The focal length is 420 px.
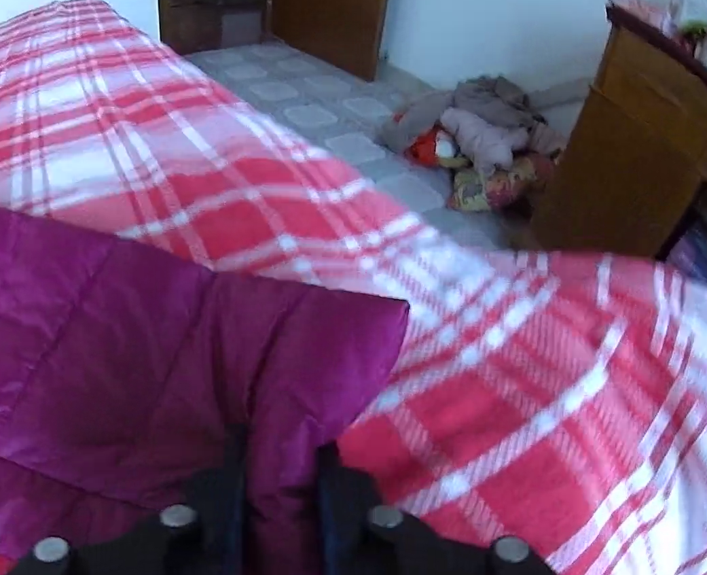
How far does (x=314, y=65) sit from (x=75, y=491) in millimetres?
2459

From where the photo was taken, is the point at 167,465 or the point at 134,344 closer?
the point at 167,465

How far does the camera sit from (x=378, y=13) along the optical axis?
1719 mm

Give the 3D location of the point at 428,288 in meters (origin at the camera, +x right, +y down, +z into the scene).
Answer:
(0.034, 0.000, 0.188)

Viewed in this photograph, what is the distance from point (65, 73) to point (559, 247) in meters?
1.129

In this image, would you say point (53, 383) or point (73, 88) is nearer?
point (53, 383)

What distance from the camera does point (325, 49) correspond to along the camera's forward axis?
2109 millimetres

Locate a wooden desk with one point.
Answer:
(650, 141)

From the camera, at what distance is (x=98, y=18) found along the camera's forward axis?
52.8 cm

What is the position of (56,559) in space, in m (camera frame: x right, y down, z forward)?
(-0.052, 0.049, 0.048)

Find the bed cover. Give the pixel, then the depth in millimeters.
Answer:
(528, 399), 145 millimeters

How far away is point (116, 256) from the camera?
0.503 feet

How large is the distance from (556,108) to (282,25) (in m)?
1.743

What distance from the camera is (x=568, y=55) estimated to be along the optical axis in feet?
4.173

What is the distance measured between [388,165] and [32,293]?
143.7cm

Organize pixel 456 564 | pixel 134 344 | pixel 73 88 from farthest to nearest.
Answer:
1. pixel 73 88
2. pixel 134 344
3. pixel 456 564

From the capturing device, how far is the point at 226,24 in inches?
107.56

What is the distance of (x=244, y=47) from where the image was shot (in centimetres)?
229.9

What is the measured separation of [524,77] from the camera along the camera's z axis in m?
1.484
